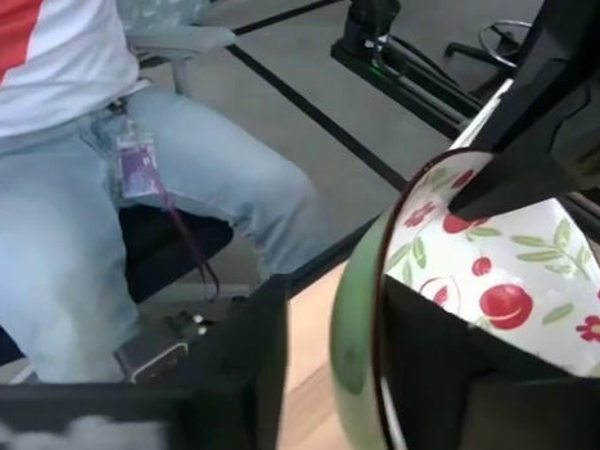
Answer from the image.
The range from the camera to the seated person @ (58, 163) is 67cm.
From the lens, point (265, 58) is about 214cm away.
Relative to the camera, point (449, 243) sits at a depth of 16cm.
